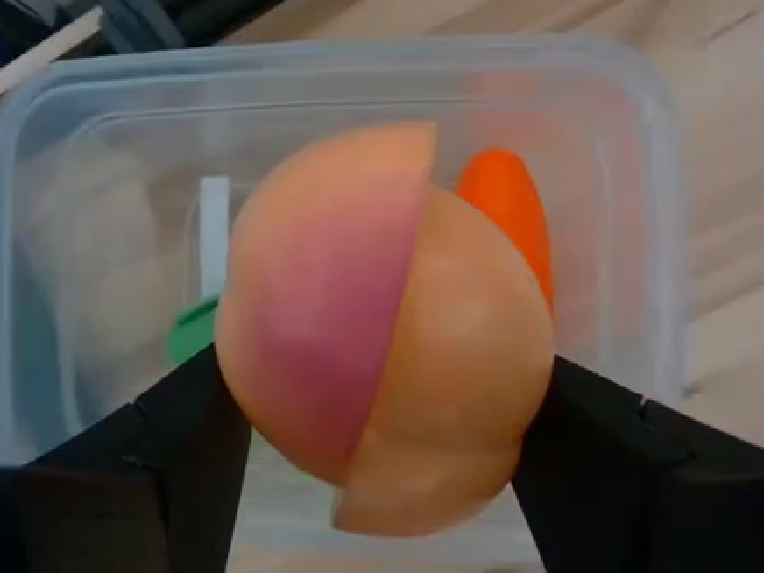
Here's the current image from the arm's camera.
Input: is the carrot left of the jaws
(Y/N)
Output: N.
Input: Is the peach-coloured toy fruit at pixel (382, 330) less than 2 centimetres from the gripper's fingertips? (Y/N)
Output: N.
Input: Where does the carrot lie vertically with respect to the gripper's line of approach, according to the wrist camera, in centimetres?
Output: 1.6 centimetres up.
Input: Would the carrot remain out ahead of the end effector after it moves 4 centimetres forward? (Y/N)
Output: Y.
